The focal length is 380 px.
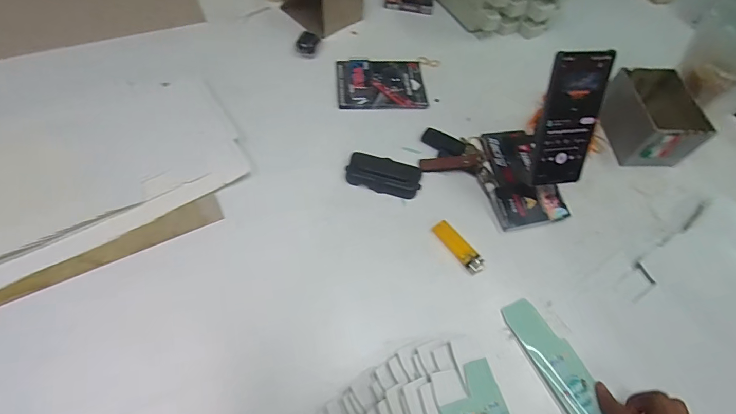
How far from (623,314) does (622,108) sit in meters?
0.329

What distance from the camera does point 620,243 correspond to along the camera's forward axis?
0.534 metres

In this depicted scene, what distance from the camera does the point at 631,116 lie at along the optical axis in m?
0.585

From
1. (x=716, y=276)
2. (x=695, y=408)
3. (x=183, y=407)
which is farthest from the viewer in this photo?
(x=716, y=276)

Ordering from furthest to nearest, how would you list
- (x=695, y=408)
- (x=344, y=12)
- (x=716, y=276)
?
(x=344, y=12) > (x=716, y=276) > (x=695, y=408)

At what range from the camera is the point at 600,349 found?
0.459 metres

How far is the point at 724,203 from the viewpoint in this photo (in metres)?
0.547

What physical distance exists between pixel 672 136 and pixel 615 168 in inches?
3.22

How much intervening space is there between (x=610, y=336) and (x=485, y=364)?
0.167 m

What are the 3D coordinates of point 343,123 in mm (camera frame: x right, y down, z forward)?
(-40, -135, 616)

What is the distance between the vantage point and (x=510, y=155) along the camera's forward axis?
608mm

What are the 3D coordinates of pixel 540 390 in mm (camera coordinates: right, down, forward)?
(196, 209, 433)

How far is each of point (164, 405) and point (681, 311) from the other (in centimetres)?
61.5

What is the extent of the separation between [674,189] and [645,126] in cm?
11.2

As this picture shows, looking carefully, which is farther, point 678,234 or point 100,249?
point 678,234

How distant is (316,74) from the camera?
0.670m

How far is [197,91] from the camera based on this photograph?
60.4 centimetres

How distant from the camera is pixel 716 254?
50.8 cm

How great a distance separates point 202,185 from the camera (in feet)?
1.723

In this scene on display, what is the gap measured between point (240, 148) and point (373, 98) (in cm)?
23.6

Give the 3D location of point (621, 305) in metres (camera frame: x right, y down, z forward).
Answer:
(0.323, 0.126, 0.487)

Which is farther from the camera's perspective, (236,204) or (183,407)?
(236,204)

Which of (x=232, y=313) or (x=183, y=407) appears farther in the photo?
(x=232, y=313)
